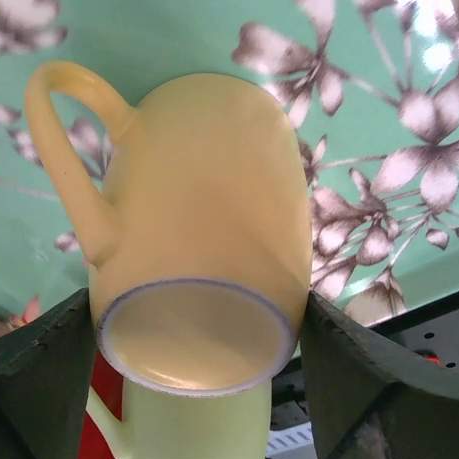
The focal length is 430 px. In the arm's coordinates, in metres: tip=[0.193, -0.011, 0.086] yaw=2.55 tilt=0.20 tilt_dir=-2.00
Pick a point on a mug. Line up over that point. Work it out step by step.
Mug: pixel (182, 437)
Where the gripper would land: (197, 298)
Error right in the image ≈ -0.006 m
Error up in the image ≈ -0.073 m
Image right, in the arm's axes = (cos(yaw), sin(yaw)) = (cos(2.55), sin(2.55)) = (-0.830, 0.558)
Image up, in the arm's axes = (-sin(yaw), cos(yaw)) = (-0.558, -0.830)
Move = error right · image right + error up · image up = -0.006 · (-0.830, 0.558) + (-0.073) · (-0.558, -0.830) = (0.046, 0.057) m
New position = tip + move = (0.193, -0.011) + (0.046, 0.057) = (0.239, 0.046) m
Length of the move = √(0.046² + 0.057²) = 0.073 m
Already lined up (within 0.02 m)? 0.073 ≥ 0.02, so no
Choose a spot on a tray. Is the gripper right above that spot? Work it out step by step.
Tray: pixel (397, 77)
Where the gripper would land: (197, 298)
Error right in the image ≈ 0.077 m
Error up in the image ≈ 0.054 m
Image right, in the arm's axes = (cos(yaw), sin(yaw)) = (cos(2.55), sin(2.55)) = (-0.830, 0.558)
Image up, in the arm's axes = (-sin(yaw), cos(yaw)) = (-0.558, -0.830)
Move = error right · image right + error up · image up = 0.077 · (-0.830, 0.558) + 0.054 · (-0.558, -0.830) = (-0.094, -0.002) m
New position = tip + move = (0.193, -0.011) + (-0.094, -0.002) = (0.099, -0.013) m
Length of the move = √((-0.094)² + (-0.002)²) = 0.094 m
Lined up (within 0.02 m)? 0.094 ≥ 0.02, so no
